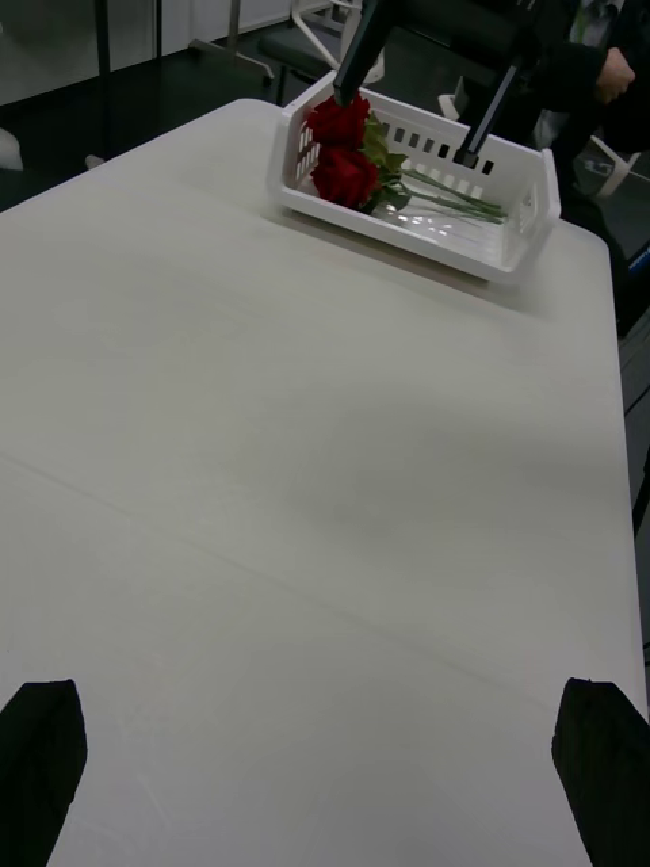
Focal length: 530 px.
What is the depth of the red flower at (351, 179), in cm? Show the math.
Real size ~ 8.6 cm
Endpoints: (316, 167), (374, 187)
Size in the image = sqrt((374 - 316)**2 + (187 - 167)**2) = 61 px
Depth = focal length * real size / size in the image = 530 * 8.6 / 61 = 74.7 cm
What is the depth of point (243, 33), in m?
3.666
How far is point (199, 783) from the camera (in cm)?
28.5
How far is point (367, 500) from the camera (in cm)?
43.8
